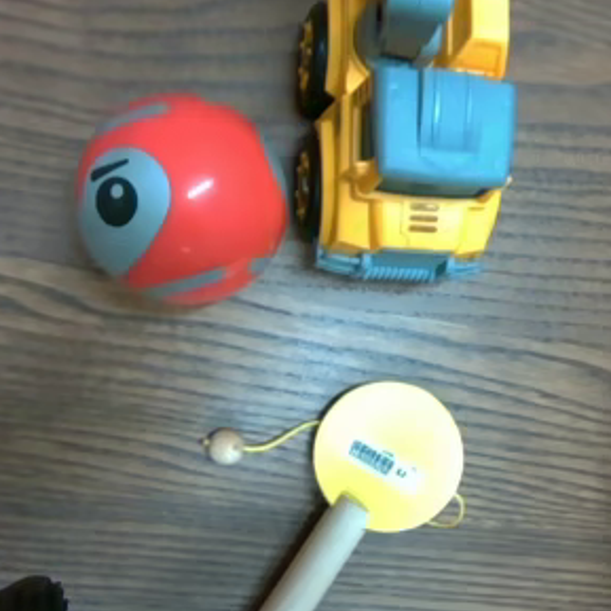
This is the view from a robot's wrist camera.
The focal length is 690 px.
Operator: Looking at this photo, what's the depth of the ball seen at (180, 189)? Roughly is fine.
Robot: The ball seen at (180, 189) sits about 7 in away.
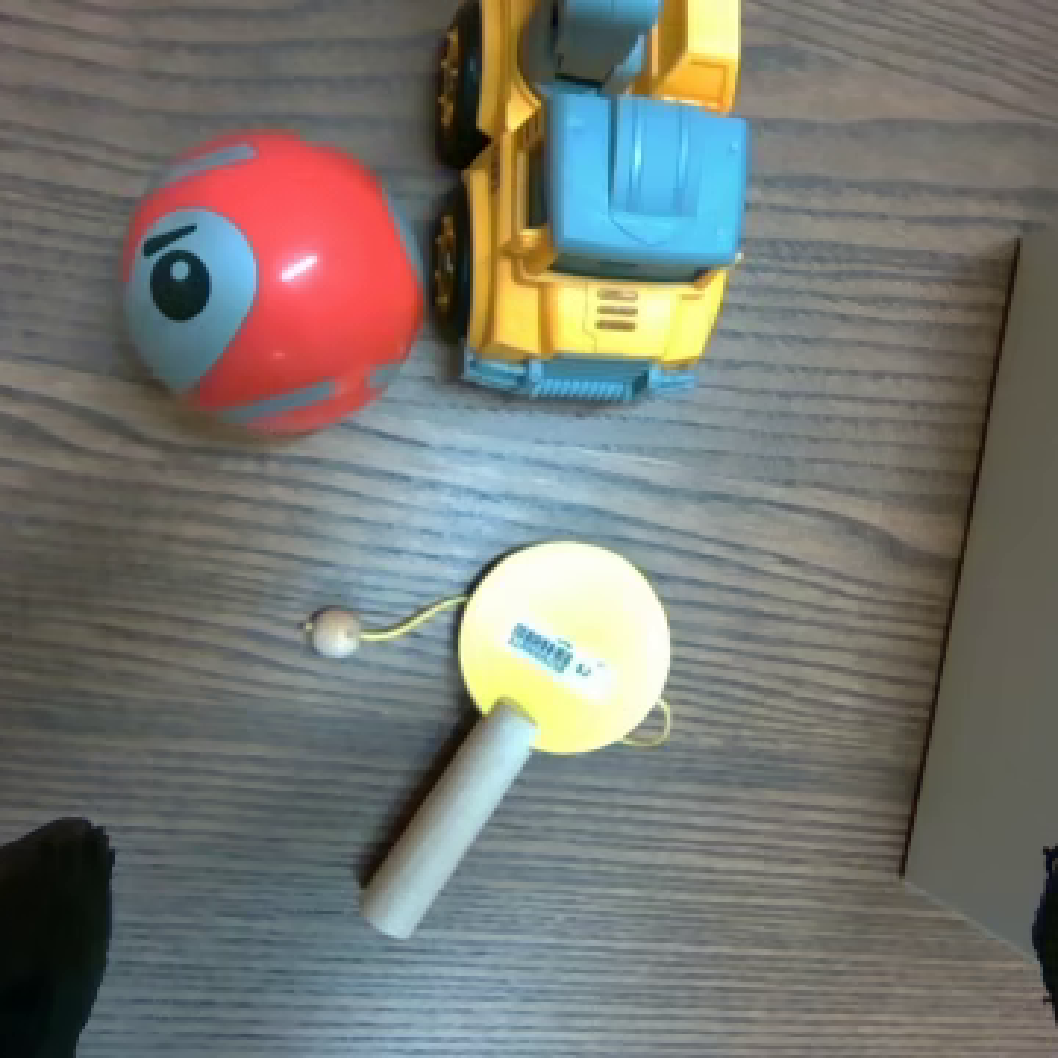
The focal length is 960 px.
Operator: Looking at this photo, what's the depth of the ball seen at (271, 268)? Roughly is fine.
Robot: The ball seen at (271, 268) sits about 7 in away.
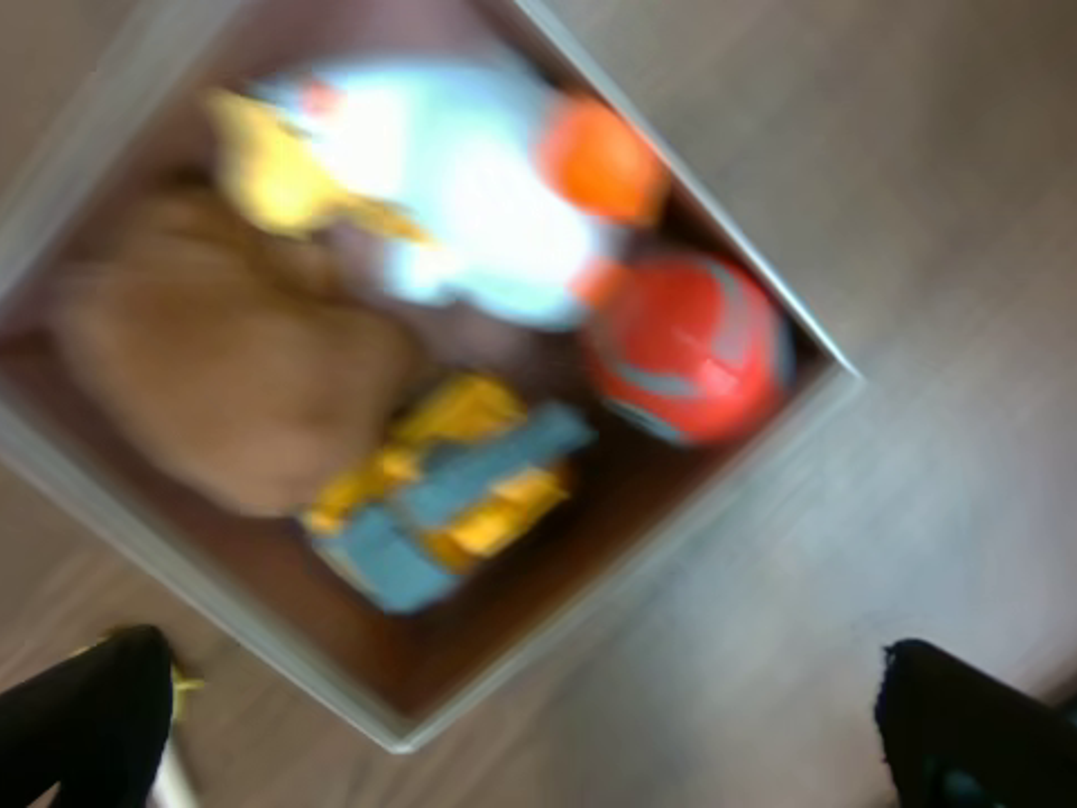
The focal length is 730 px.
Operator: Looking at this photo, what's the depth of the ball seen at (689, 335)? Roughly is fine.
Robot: The ball seen at (689, 335) sits about 8 in away.
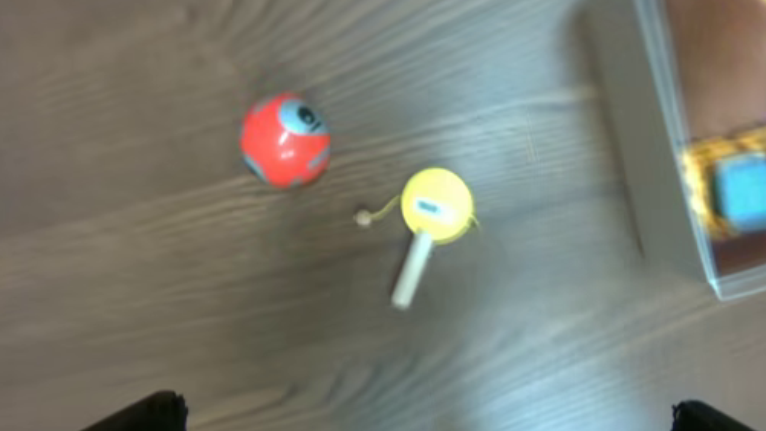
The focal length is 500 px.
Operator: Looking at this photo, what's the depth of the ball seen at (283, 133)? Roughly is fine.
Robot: The ball seen at (283, 133) sits about 12 in away.
